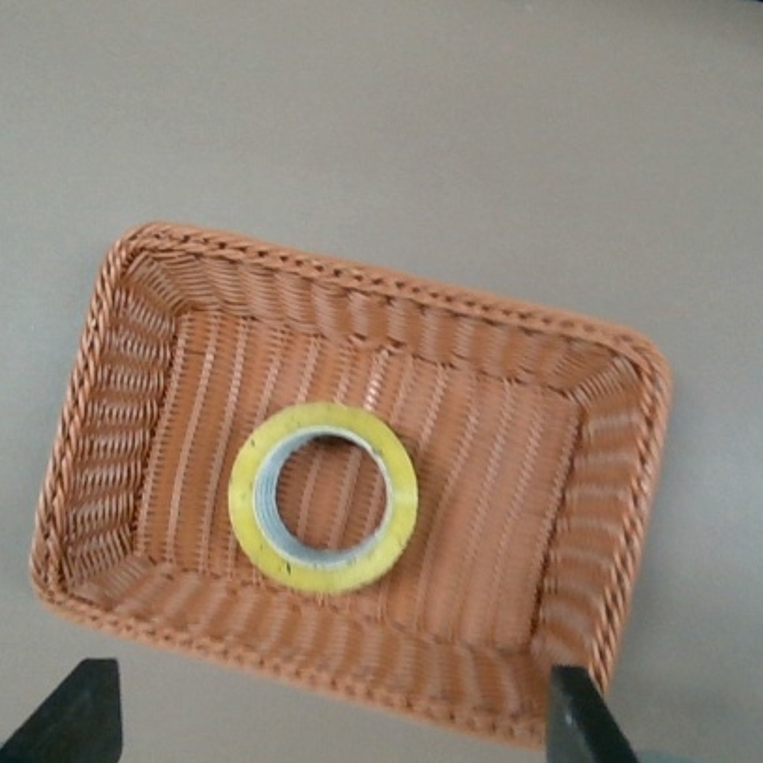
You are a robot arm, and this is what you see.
[request] Side offset from my fingertips to the yellow woven tray near (527, 411), in centimeters? Return JSON. Positive means right.
[reply] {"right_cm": 10.6}
[request] Along the line the hand is pointing, how far ahead of the fingertips does the yellow woven tray near (527, 411) lie, in centimeters? Return JSON.
[reply] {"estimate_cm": 31.6}
[request] State whether the tape near (302, 567) appears left or right of the gripper. Return JSON.
[reply] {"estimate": "left"}
[request] In the wrist camera, up or down from the end effector centerline, how far is the yellow woven tray near (527, 411), in centimeters? Return JSON. Positive means down.
[reply] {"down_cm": -4.7}
[request] From where this photo was taken, how far away is the tape near (302, 567), in centimeters? Return JSON.
[reply] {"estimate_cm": 43.7}
